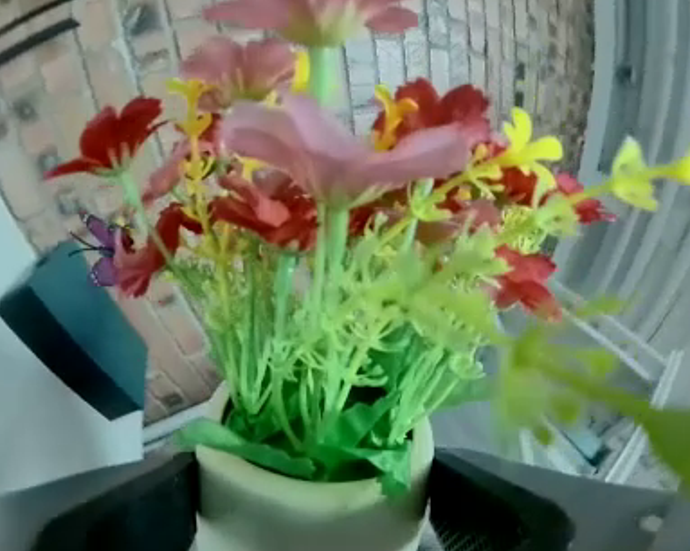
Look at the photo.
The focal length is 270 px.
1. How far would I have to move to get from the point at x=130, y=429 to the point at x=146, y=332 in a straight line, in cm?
roughly 17.8 cm
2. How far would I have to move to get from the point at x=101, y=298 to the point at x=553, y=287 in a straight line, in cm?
roughly 115.6 cm
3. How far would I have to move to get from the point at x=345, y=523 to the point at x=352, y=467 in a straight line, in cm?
roughly 1.3 cm
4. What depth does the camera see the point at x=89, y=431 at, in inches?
roughly 9.2 in
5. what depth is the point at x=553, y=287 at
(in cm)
roughly 79.4 cm
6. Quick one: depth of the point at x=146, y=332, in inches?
roughly 16.4 in
